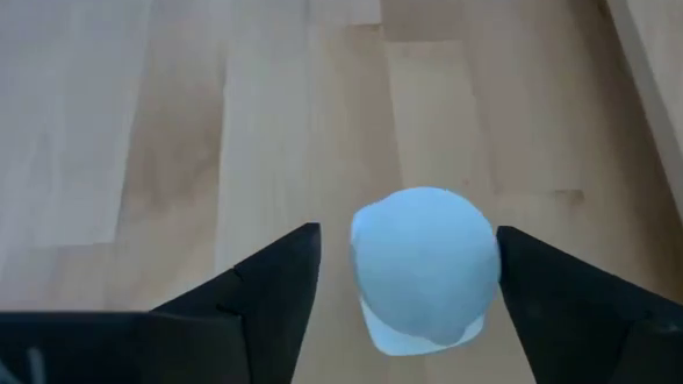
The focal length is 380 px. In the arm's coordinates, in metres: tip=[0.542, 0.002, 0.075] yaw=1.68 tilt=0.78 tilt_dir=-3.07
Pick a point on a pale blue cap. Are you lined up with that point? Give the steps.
Pale blue cap: at (424, 264)
Where the gripper would land if lowered vertically: (409, 243)
Gap right in the image ≈ 0.003 m
Gap up in the image ≈ -0.008 m
Image right, in the arm's axes = (cos(yaw), sin(yaw)) = (cos(1.68), sin(1.68)) = (-0.109, 0.994)
Image up, in the arm's axes = (-sin(yaw), cos(yaw)) = (-0.994, -0.109)
Move = gap right × image right + gap up × image up = 0.003 × (-0.109, 0.994) + (-0.008) × (-0.994, -0.109) = (0.008, 0.004) m
Target = tip + move = (0.542, 0.002) + (0.008, 0.004) = (0.550, 0.006) m
Length of the move = √(0.008² + 0.004²) = 0.009 m
Lined up (within 0.02 m)? 0.009 < 0.02, so yes
